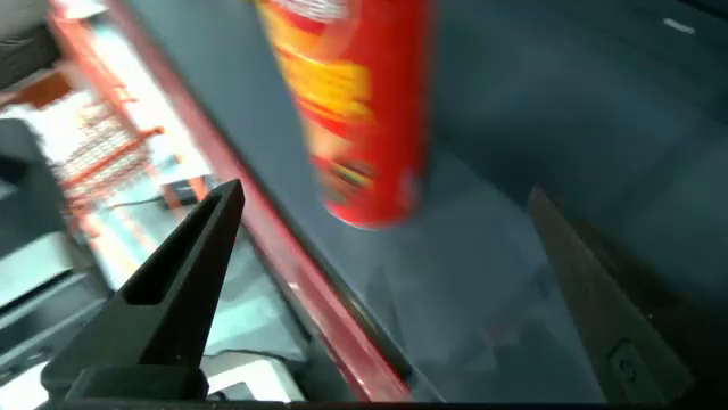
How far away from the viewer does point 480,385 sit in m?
0.207

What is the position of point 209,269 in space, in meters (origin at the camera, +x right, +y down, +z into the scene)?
(-0.039, 0.017, 0.095)

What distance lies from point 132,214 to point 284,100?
1253 millimetres

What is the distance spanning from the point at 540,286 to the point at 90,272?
0.395 m

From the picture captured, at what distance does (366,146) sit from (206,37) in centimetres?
30.7

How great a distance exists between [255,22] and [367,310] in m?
0.329

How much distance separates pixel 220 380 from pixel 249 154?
753mm

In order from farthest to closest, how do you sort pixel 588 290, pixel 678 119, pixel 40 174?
pixel 40 174
pixel 678 119
pixel 588 290

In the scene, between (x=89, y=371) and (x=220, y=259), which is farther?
(x=220, y=259)

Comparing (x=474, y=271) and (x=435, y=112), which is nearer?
(x=474, y=271)

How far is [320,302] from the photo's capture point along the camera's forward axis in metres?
0.253

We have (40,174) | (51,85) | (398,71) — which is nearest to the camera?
(398,71)

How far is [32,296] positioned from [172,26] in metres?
0.300

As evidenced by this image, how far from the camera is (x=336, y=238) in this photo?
0.258 metres

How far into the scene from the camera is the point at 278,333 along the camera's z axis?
106.0cm

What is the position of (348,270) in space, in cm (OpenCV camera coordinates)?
(-1.0, 4.5, 24.6)

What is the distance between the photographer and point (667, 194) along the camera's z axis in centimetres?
25.8

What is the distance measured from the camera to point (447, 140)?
0.295 metres

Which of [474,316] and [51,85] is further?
[51,85]

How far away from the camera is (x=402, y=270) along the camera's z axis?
0.243 m

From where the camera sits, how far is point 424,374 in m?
0.210

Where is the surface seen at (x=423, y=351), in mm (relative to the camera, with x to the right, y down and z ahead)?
(35, 86, 216)

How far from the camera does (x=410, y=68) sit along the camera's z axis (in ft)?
0.490
